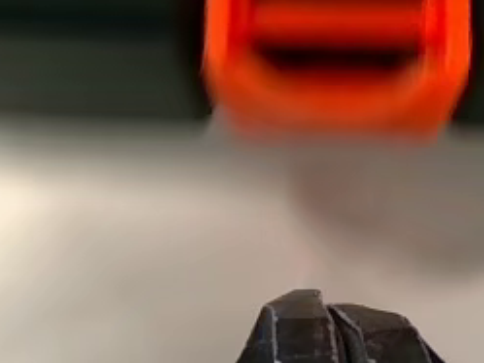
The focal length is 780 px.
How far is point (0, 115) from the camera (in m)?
0.118
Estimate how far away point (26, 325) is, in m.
0.111
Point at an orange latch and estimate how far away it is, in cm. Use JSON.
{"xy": [418, 26], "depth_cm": 8.1}
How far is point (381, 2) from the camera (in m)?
0.082
